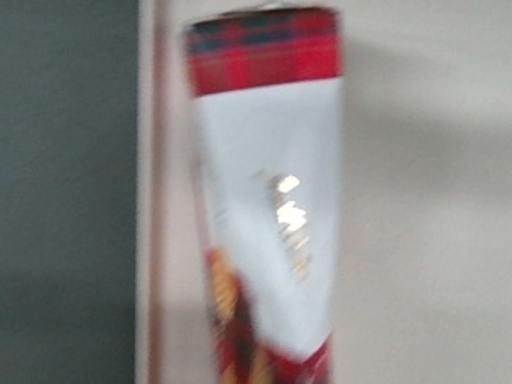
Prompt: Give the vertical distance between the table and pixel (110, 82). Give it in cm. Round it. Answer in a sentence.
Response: Measured up from the table, pixel (110, 82) is at 0 cm.

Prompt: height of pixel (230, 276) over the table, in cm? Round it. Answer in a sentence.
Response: Measured up from the table, pixel (230, 276) is at 9 cm.

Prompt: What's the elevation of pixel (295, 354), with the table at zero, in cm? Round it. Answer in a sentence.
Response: Pixel (295, 354) is 10 cm above the table.

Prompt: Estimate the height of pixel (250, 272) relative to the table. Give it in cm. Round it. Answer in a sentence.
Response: Relative to the table, the height of pixel (250, 272) is 9 cm.

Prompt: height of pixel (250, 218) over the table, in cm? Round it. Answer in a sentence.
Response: Relative to the table, the height of pixel (250, 218) is 9 cm.

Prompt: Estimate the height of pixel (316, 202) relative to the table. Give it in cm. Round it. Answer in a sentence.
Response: Relative to the table, the height of pixel (316, 202) is 9 cm.

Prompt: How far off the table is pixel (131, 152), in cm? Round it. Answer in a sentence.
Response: Pixel (131, 152) is 0 cm above the table.

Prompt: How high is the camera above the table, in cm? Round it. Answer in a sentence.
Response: The lens's height over the table is 27 cm.

